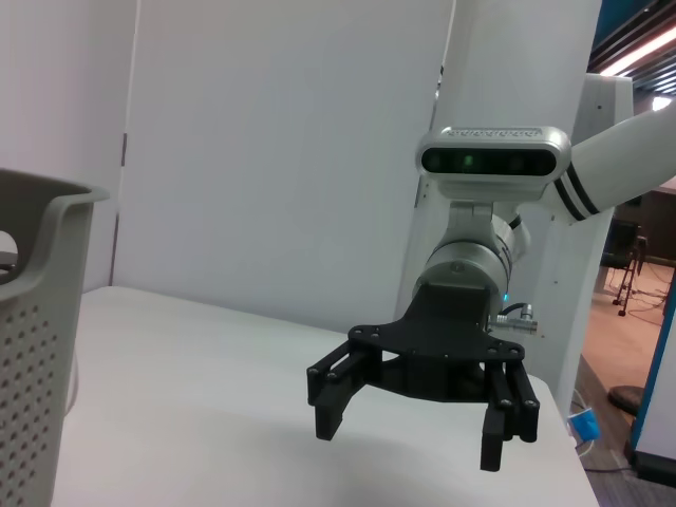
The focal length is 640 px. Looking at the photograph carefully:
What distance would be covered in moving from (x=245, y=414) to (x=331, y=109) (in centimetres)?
42.7

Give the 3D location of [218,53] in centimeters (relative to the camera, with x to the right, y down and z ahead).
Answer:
(-14.5, -26.2, 82.6)

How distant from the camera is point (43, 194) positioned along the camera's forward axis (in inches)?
14.75

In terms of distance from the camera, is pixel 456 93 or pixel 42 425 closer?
pixel 42 425

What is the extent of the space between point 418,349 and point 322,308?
50.5 centimetres

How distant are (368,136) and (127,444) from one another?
496 millimetres

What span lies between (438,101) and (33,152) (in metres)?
0.48

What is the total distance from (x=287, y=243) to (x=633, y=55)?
3296 mm

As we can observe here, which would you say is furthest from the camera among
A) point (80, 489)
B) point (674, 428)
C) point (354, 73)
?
point (674, 428)

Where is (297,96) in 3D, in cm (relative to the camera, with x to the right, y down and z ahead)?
(-4.4, -20.8, 82.7)

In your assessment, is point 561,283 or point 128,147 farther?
point 561,283

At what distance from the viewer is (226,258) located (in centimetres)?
87.8

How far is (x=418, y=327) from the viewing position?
40.2 cm

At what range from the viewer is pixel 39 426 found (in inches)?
13.14

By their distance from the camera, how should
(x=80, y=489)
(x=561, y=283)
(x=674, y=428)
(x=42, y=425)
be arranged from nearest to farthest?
(x=42, y=425) < (x=80, y=489) < (x=561, y=283) < (x=674, y=428)

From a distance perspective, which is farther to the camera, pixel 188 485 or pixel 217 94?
pixel 217 94

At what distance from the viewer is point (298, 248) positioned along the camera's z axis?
86.5 centimetres

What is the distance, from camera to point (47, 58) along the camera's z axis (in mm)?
670

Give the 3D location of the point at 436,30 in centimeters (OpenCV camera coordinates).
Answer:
(12.9, -28.1, 79.6)

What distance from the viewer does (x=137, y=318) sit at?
776mm

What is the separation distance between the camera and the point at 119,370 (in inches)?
24.28

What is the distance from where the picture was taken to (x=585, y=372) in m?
3.14

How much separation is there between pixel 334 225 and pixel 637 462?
1673 mm
